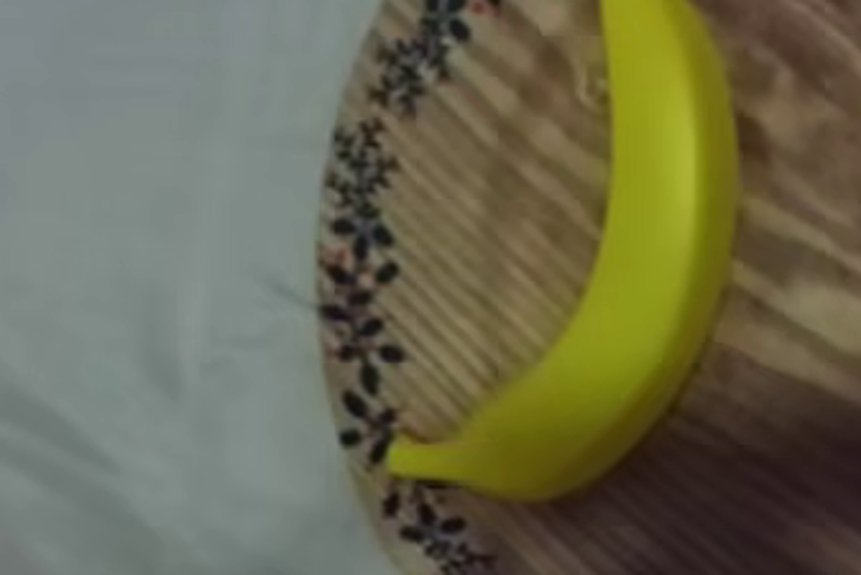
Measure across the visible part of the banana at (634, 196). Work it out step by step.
Physical span ≈ 13.9 cm
Edges: (503, 497), (707, 33)
Span in pixels = √((707 - 503)² + (497 - 33)²) = 507 px
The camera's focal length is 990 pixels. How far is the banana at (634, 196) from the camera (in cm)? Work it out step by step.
Depth = focal length · physical span / span in pixels = 990 · 13.9 / 507 = 27.1 cm
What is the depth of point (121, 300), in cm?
34.7
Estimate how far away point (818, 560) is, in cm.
26.9
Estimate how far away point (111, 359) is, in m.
0.352
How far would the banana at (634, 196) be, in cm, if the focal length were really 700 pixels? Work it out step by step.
Depth = focal length · physical span / span in pixels = 700 · 13.9 / 507 = 19.2 cm
